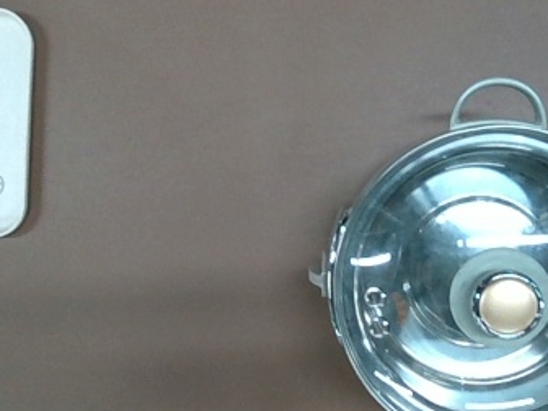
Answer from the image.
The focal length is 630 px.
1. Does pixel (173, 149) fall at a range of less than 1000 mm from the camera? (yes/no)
yes
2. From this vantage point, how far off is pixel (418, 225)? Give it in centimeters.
about 54.1 cm
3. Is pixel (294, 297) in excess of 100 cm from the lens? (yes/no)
no
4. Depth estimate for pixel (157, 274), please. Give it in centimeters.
about 62.9 cm
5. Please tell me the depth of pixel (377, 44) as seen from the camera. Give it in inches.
about 22.9 in
